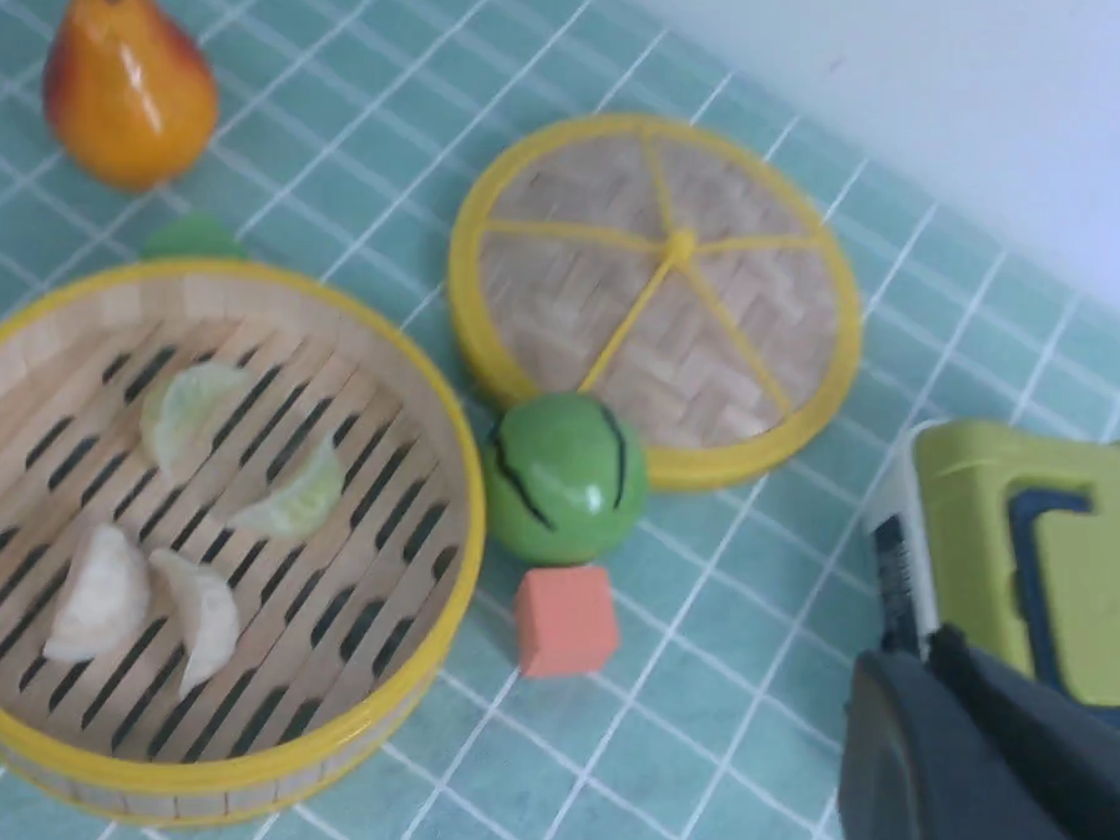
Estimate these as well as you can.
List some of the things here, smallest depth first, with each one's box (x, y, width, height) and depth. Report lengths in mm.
dumpling: [42, 522, 107, 140], 422 mm
dumpling: [149, 550, 91, 149], 429 mm
dumpling: [229, 434, 115, 107], 447 mm
green object: [483, 394, 165, 172], 451 mm
dumpling: [141, 361, 108, 119], 454 mm
pink block: [515, 566, 105, 112], 467 mm
green object: [140, 213, 108, 47], 510 mm
woven bamboo steamer lid: [448, 115, 413, 375], 534 mm

